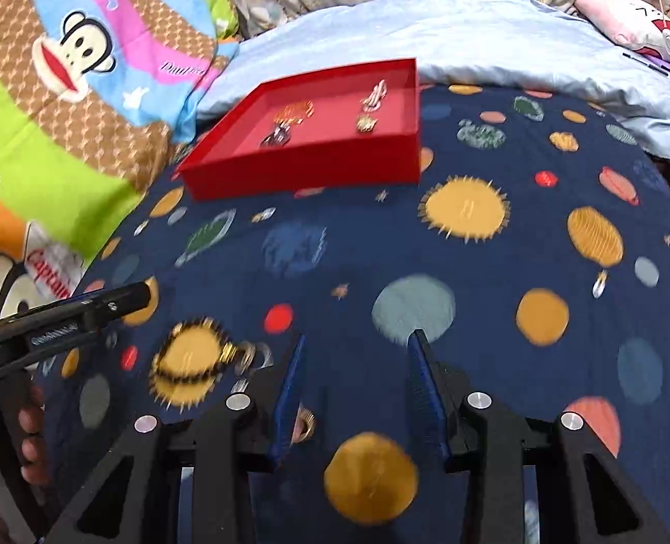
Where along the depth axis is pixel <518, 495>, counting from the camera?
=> 4.4 centimeters
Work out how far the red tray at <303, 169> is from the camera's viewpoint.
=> 26.6 centimeters
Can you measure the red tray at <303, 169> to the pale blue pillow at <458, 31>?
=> 56.6 centimeters
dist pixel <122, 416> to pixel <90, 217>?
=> 28.8 centimeters
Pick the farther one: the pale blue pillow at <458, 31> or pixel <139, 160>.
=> the pale blue pillow at <458, 31>
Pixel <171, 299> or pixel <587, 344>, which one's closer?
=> pixel <587, 344>
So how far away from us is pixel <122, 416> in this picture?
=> 18.5 centimeters
